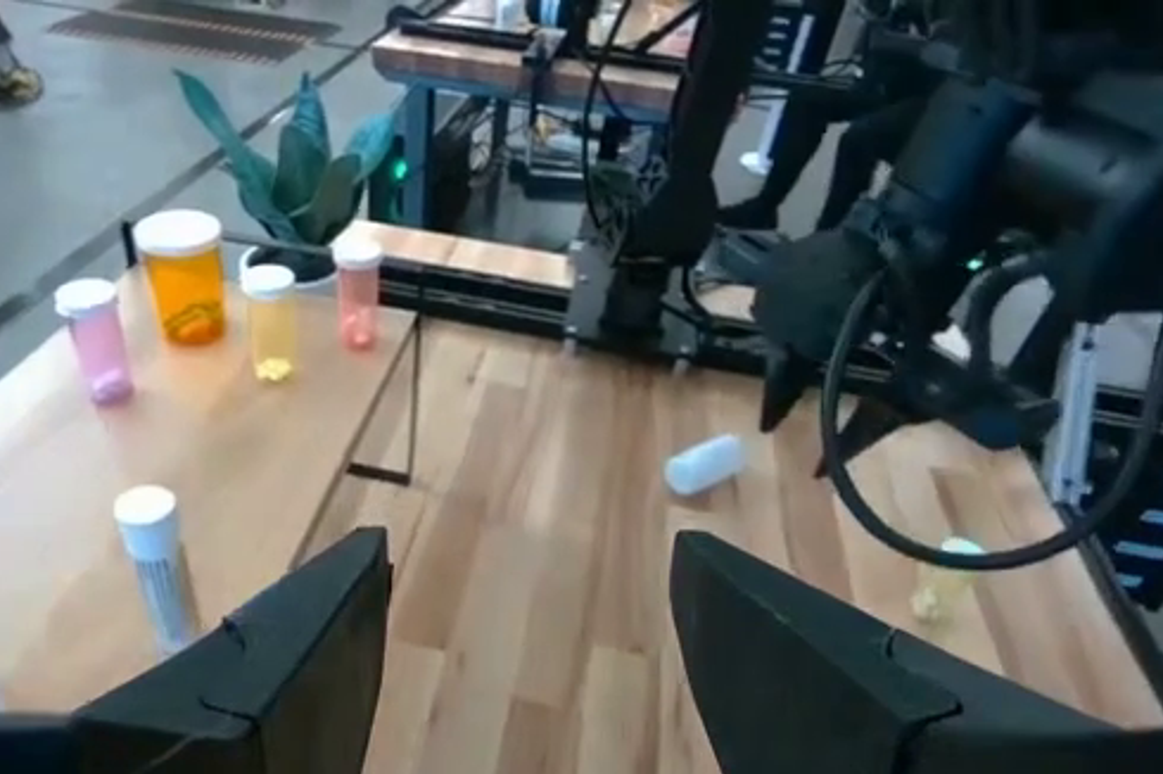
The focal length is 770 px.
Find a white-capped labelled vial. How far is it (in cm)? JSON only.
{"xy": [710, 461], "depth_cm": 60.5}
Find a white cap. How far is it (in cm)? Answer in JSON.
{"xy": [172, 233], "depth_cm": 42.5}
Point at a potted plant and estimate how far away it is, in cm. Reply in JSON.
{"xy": [297, 188], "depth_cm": 61.7}
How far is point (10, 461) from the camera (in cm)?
36.8
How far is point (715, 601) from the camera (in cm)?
9.2
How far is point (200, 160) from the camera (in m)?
3.219
